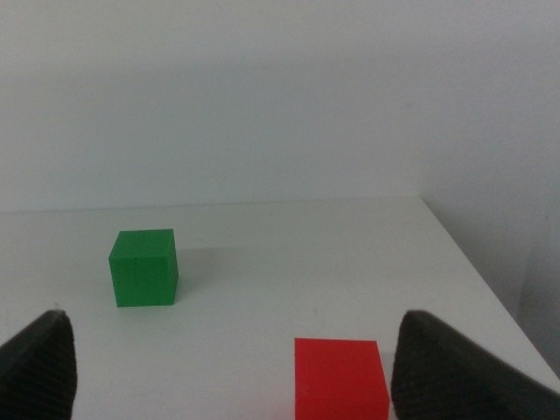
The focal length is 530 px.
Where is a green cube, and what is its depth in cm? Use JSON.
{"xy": [142, 261], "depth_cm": 43.9}
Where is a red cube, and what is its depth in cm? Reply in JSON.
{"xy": [340, 379], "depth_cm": 29.1}
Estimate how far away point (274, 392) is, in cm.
36.0
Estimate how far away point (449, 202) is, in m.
0.636
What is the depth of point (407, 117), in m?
0.594
